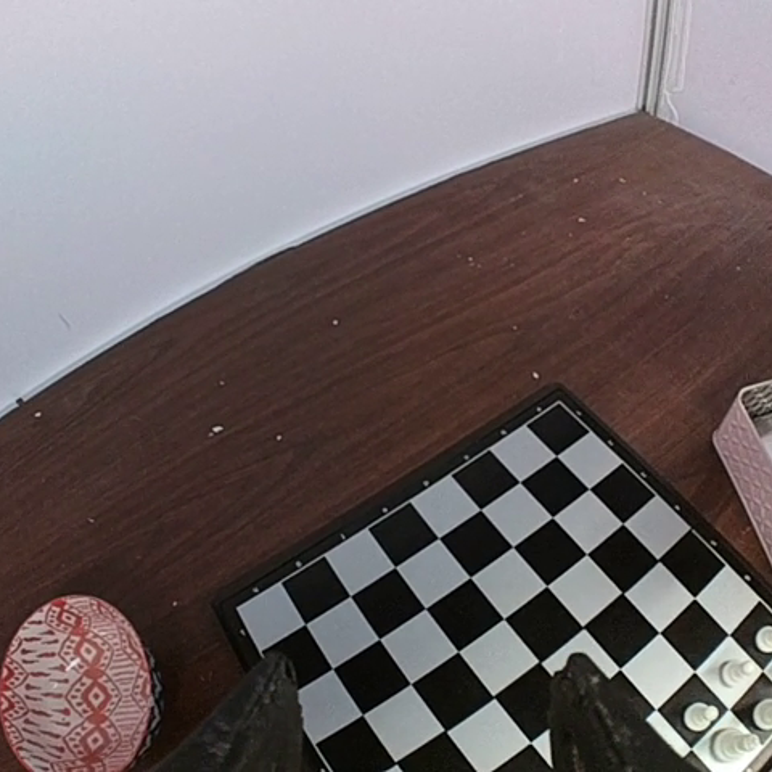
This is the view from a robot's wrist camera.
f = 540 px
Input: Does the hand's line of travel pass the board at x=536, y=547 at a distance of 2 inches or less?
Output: No.
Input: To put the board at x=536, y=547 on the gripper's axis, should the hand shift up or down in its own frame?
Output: Down.
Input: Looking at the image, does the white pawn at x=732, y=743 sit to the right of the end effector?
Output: Yes.
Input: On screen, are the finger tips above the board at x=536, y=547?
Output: No.
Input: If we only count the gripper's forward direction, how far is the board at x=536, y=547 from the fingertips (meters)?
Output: 0.183 meters.
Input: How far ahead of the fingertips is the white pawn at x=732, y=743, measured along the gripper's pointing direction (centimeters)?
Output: 6.3 centimeters.
